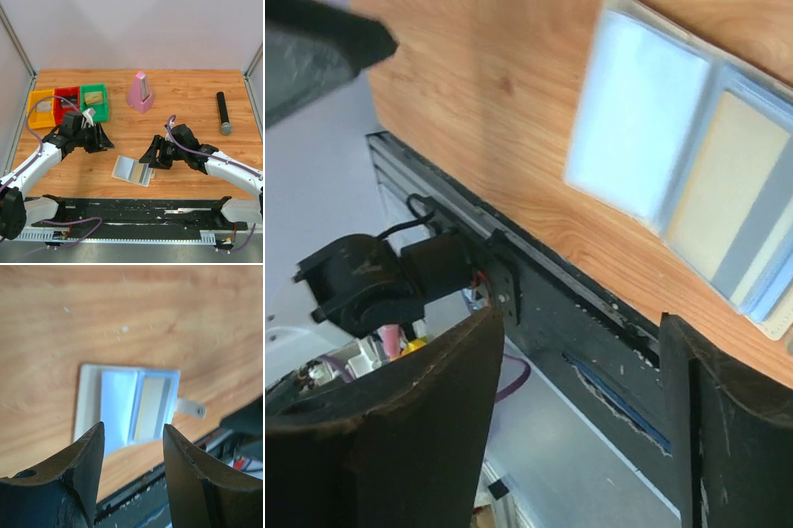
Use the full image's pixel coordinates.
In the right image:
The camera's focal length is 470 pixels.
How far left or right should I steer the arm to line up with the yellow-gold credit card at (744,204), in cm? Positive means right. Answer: 6.9
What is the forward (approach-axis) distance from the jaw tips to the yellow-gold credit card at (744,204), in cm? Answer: 6.7
